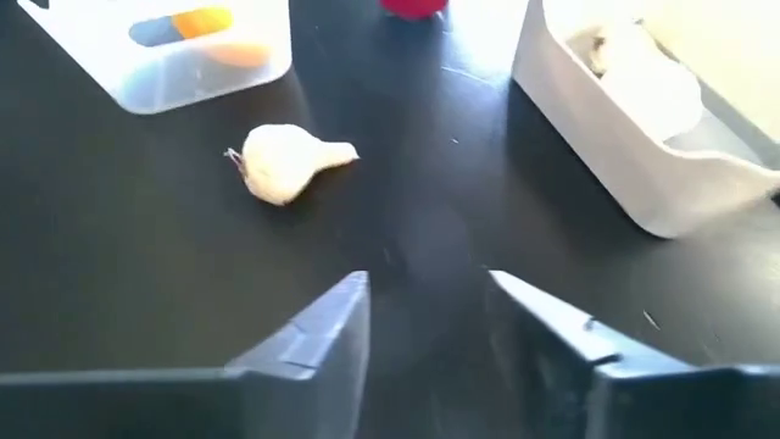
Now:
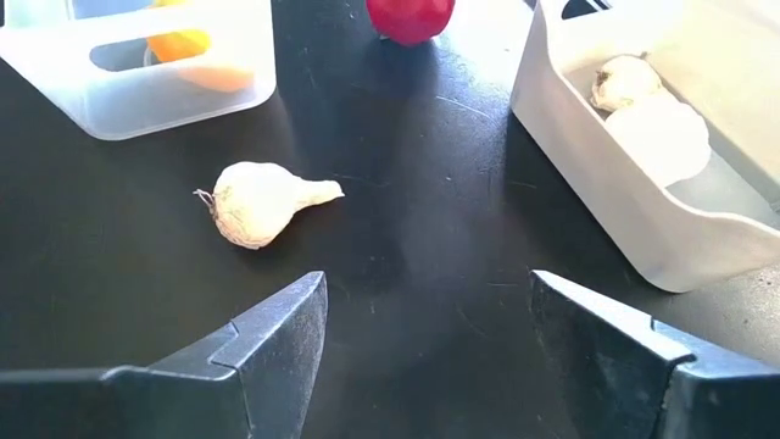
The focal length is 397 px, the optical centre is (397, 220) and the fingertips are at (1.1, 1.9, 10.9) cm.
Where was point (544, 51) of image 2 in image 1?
[542, 21]
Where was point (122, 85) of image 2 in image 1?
[154, 61]
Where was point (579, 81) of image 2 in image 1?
[578, 47]
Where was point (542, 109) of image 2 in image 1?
[543, 75]
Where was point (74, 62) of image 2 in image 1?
[113, 38]
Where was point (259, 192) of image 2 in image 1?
[283, 154]
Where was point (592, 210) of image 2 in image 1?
[588, 164]
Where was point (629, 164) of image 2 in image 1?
[624, 119]
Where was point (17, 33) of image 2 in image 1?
[60, 13]
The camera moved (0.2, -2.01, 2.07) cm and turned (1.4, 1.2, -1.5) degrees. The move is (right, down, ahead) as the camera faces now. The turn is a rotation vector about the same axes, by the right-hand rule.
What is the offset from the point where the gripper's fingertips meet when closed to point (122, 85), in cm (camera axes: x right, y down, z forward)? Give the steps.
In image 1: (154, 61)
Lens distortion: small
Corrected for the turn = (154, 61) rotated by (-1.4, -1.2, 1.5) degrees = (149, 64)
Parallax in x = 149 − 122 = 27 px
Pixels from centre = 149 − 397 = -248 px
Depth = (focal length × move right − pixels from centre × move ahead) ÷ parallax = (397 × 0.2 − (-248) × 2.07) ÷ 27 = (79.4 − (-513.36)) ÷ 27 = 592.76 ÷ 27 = 22.0 cm
Right of the camera ≈ -15.5 cm
Down from the camera ≈ -7.5 cm
Offset = (right, down, depth) − fingertips = (-15.5, -7.5, 22.0) − (1.1, 1.9, 10.9) = (-16.6, -9.4, 11.1) cm
Between the fingers? no
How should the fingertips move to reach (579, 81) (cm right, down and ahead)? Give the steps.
In image 1: (578, 47)
Lens distortion: small
Corrected for the turn = (578, 47) rotated by (-1.4, -1.2, 1.5) degrees = (571, 65)
Parallax in y = 65 − 81 = -16 px
Pixels from centre = 65 − 220 = -155 px
Depth = (focal length × move down − pixels from centre × move ahead) ÷ parallax = (397 × (-2.01) − (-155) × 2.07) ÷ (-16) = (-797.97 − (-320.85)) ÷ (-16) = -477.12 ÷ (-16) = 29.8 cm
Right of the camera ≈ 13.8 cm
Down from the camera ≈ -10.6 cm
Offset = (right, down, depth) − fingertips = (13.8, -10.6, 29.8) − (1.1, 1.9, 10.9) = (12.7, -12.5, 18.9) cm
Between the fingers? no
